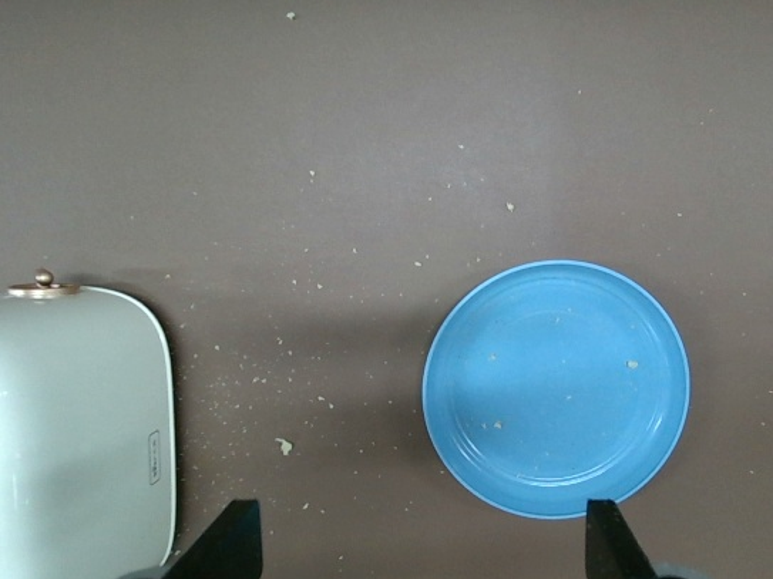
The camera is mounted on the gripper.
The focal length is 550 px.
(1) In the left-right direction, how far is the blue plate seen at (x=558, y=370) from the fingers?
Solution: Approximately 8.6 cm to the right.
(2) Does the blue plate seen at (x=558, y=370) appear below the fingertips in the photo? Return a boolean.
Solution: False.
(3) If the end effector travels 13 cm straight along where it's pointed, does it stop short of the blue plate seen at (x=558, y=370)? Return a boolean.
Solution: True
